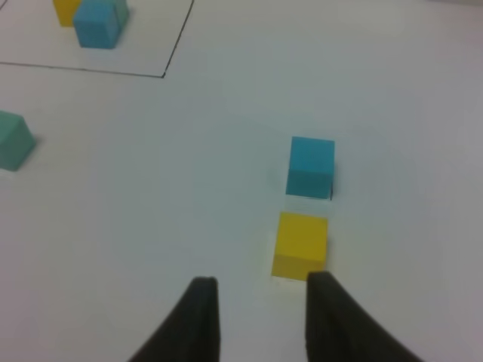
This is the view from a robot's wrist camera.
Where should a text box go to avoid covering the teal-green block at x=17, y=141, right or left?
right

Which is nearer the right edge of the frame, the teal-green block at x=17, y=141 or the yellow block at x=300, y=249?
the yellow block

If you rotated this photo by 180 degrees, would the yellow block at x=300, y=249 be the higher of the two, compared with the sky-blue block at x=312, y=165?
yes

